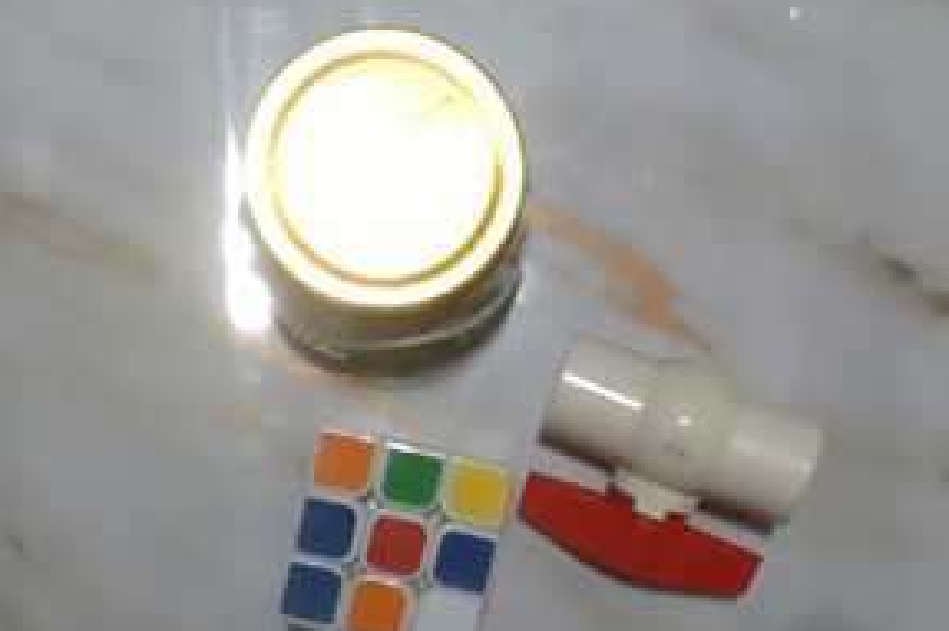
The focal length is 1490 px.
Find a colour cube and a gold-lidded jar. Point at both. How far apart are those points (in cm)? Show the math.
Colour cube: pixel (388, 586), depth: about 39.9 cm
Gold-lidded jar: pixel (388, 170), depth: about 37.0 cm
Offset in the image plane: about 10.7 cm
Depth offset = 39.9 - 37.0 = 2.9 cm
Distance = sqrt(offset in the image plane^2 + depth offset^2) = sqrt(10.7^2 + 2.9^2) = 11.1 cm
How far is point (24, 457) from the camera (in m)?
0.451
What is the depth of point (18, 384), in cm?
45.2
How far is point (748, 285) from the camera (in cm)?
46.0
